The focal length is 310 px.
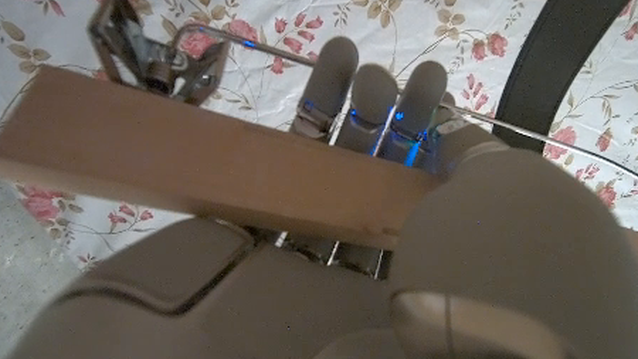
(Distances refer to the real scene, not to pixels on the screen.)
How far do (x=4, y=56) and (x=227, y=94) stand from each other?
0.281 m

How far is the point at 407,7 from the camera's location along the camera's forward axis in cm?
45.7

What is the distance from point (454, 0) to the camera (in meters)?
0.453

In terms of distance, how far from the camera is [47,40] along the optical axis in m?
0.469

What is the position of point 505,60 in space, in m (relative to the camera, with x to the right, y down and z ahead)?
(0.312, -0.183, 0.496)

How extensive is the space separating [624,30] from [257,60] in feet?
1.986

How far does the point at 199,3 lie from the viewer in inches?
17.72

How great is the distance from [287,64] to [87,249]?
511 millimetres

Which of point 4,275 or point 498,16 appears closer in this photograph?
point 498,16

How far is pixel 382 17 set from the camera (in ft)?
1.518

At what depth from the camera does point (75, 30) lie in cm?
46.4

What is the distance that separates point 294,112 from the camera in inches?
20.84

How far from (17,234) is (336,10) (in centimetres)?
75.9

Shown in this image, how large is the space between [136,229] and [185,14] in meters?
0.380

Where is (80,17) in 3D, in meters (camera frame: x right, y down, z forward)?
(-0.310, -0.195, 0.457)

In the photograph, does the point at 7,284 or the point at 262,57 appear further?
the point at 7,284

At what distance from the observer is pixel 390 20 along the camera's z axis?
46.5 cm

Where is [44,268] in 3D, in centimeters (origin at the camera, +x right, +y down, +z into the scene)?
(-59.6, 18.3, 76.0)

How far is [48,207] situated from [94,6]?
34.5 centimetres

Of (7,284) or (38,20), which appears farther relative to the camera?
(7,284)

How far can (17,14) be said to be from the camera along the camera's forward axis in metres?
0.454
